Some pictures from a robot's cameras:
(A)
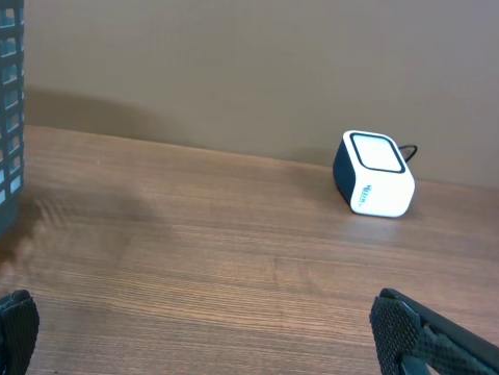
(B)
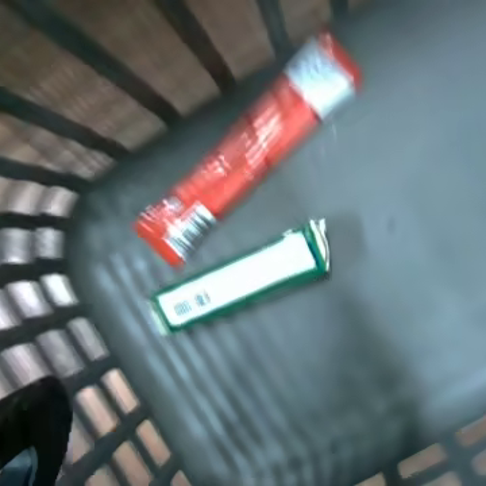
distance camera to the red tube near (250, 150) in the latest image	245 millimeters
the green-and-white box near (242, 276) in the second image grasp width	25 millimeters
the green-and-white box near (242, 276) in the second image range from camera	227 millimeters
